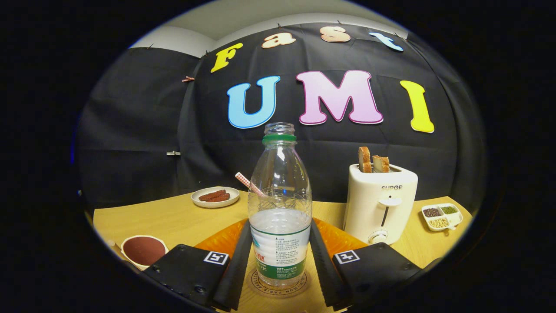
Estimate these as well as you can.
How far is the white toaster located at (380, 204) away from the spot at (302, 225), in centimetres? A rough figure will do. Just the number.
14
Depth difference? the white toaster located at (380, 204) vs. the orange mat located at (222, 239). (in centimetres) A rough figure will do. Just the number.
7
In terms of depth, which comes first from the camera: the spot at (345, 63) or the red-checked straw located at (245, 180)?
red-checked straw located at (245, 180)
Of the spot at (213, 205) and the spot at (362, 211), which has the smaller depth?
spot at (362, 211)
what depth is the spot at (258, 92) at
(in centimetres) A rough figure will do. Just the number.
64
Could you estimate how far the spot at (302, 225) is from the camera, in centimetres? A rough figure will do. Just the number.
10
